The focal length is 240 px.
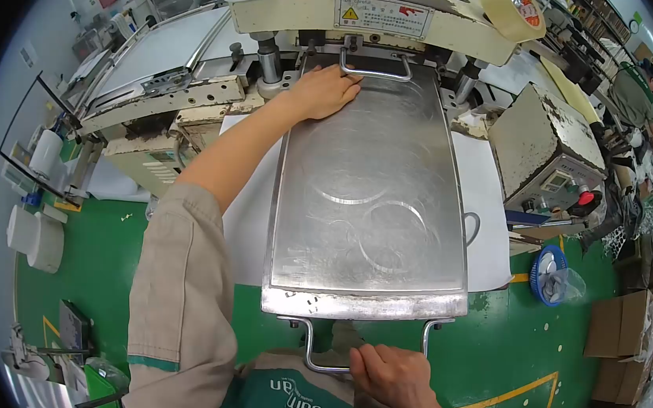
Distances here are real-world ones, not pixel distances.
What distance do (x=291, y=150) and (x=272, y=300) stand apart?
0.640 feet

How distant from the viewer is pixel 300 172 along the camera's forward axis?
0.313 metres

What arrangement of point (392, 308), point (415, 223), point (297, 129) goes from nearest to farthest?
point (392, 308) < point (415, 223) < point (297, 129)

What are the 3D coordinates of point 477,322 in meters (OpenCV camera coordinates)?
(0.907, 0.710, 1.128)

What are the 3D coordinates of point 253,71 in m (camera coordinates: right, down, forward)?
(-0.158, -0.285, 0.448)

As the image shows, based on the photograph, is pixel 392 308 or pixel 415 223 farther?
pixel 415 223

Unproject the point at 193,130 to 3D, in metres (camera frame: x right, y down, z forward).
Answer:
(-0.297, -0.167, 0.464)

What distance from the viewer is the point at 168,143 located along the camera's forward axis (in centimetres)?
53.0

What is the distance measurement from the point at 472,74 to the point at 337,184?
331 mm

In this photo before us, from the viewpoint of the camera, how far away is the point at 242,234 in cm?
33.8

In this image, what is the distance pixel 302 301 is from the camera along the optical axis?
26.1cm

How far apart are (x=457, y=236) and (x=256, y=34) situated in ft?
1.408

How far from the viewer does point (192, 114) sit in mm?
436

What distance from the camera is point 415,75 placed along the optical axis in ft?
1.305

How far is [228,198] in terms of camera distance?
8.89 inches

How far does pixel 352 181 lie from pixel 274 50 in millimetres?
275

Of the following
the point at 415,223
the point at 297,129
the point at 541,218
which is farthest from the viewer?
the point at 541,218

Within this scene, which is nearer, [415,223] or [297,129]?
[415,223]

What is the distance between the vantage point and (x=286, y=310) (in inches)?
10.15

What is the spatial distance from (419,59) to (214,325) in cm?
46.1

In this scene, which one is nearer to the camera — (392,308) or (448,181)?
(392,308)

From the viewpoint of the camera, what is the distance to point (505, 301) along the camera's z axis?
1.141 meters

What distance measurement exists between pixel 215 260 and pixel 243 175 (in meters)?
0.092
